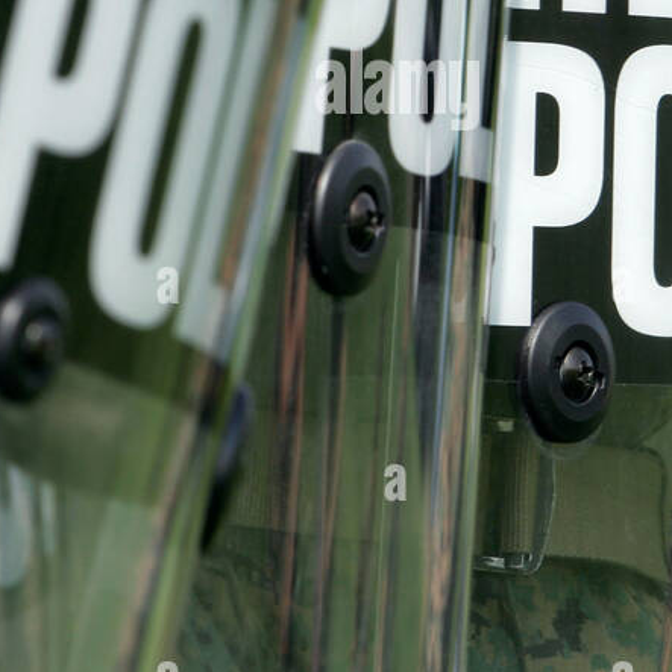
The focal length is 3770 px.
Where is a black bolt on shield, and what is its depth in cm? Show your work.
Pixel: (349, 217)
Endpoints: (339, 296), (357, 141)
Apparent span = √((357 − 339)² + (296 − 141)²) = 156 px
Real span ≈ 5.2 cm
Distance = focal length × real span ÷ apparent span = 3770 × 5.2 ÷ 156 = 125.7 cm
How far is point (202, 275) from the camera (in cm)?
114.3
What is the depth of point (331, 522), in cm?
124.9
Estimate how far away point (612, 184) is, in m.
1.385
